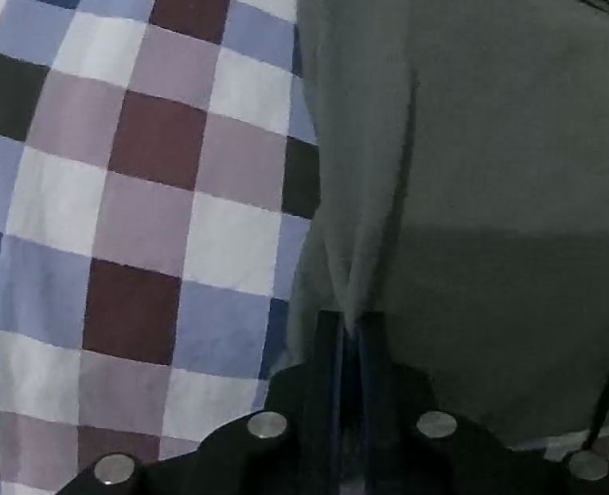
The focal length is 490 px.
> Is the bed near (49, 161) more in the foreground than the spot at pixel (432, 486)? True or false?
False.
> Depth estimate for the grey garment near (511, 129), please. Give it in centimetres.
Approximately 16.2 cm.
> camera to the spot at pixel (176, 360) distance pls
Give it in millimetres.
Approximately 123 mm.
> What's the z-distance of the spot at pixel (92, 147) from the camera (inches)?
Approximately 4.7 in.
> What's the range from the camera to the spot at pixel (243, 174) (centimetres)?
Approximately 13.3 cm.
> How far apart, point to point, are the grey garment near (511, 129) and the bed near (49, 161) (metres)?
Approximately 0.151 m.
